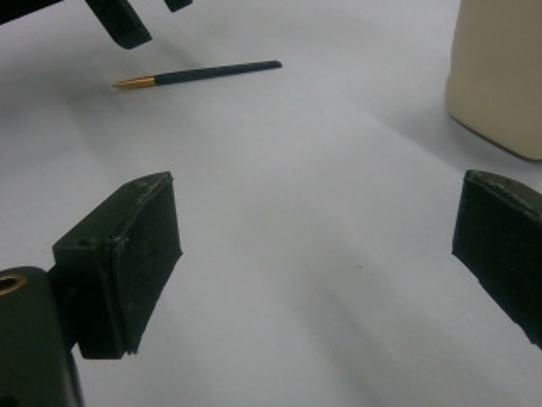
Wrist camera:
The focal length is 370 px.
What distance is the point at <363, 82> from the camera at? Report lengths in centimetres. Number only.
27.1
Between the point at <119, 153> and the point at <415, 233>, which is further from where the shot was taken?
point at <119, 153>
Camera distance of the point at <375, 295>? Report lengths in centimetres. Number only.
16.8
